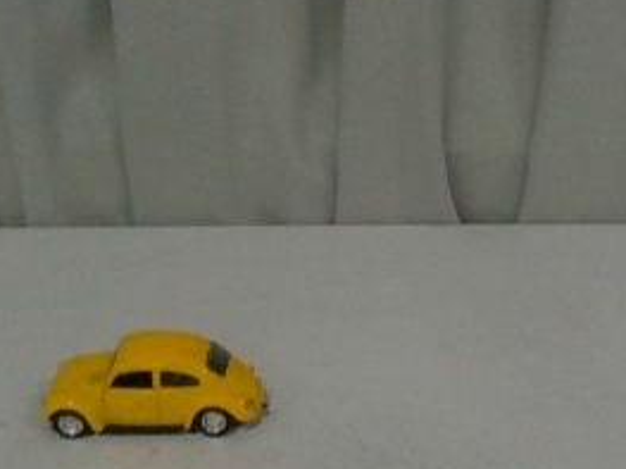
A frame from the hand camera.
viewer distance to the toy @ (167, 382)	478mm
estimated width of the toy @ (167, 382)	51mm
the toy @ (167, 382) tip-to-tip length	109mm
